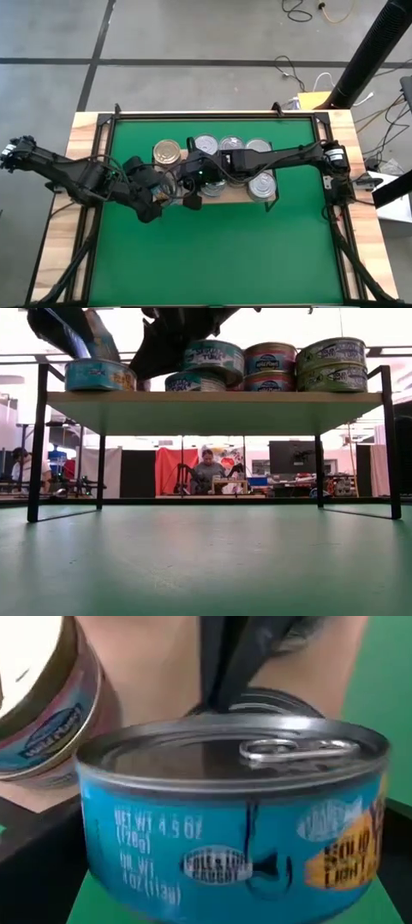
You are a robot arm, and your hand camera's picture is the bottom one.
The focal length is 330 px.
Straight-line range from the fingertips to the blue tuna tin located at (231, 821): 5.1 centimeters.
